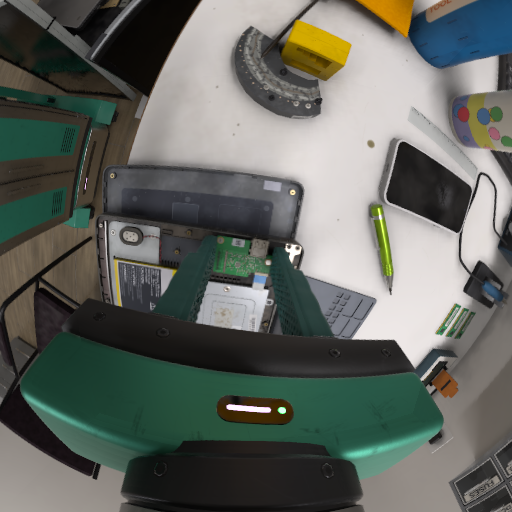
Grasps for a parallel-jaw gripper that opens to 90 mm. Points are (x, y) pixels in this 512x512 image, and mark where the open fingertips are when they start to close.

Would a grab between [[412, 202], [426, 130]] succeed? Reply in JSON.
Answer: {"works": false, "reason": "finger_hits_object"}

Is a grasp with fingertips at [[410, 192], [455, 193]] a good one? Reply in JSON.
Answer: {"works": false, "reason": "too_narrow"}

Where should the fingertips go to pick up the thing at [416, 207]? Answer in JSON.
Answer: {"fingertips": [[421, 225], [440, 158]]}

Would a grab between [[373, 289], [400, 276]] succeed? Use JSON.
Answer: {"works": false, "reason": "off_balance"}

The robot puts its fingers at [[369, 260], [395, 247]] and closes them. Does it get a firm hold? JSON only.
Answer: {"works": true}

